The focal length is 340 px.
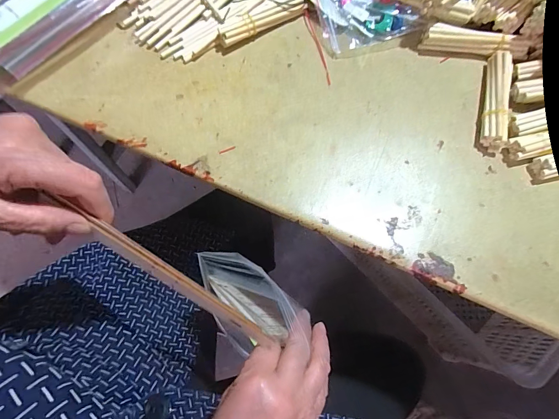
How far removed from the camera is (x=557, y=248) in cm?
27.6

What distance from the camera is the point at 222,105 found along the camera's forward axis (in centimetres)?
33.0

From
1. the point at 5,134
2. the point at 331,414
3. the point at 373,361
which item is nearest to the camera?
the point at 5,134

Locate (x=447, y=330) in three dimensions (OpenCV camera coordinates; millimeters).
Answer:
(368, 265, 742)

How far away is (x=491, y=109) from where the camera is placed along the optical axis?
1.011 feet

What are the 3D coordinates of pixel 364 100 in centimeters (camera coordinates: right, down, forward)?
(8.3, -10.6, 33.0)

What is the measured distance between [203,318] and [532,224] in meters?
0.372

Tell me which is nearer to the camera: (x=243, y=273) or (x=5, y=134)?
(x=5, y=134)

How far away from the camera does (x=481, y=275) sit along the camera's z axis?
267mm

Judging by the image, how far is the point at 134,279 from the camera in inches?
17.07

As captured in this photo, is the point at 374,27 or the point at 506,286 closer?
the point at 506,286

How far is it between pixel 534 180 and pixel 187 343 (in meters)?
0.393

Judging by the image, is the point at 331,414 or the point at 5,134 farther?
the point at 331,414

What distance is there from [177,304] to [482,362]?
2.137ft

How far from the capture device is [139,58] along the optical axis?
35.1cm

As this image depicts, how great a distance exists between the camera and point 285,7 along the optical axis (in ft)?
1.165

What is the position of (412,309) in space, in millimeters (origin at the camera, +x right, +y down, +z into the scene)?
(323, 244, 826)

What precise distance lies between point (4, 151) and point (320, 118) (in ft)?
0.791

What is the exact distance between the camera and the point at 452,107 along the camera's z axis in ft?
1.079

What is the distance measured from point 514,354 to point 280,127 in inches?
28.87

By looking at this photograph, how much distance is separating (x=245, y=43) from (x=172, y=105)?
0.104m

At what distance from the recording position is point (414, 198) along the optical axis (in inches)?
11.48

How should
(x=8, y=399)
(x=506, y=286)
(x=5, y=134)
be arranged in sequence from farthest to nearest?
(x=506, y=286)
(x=5, y=134)
(x=8, y=399)
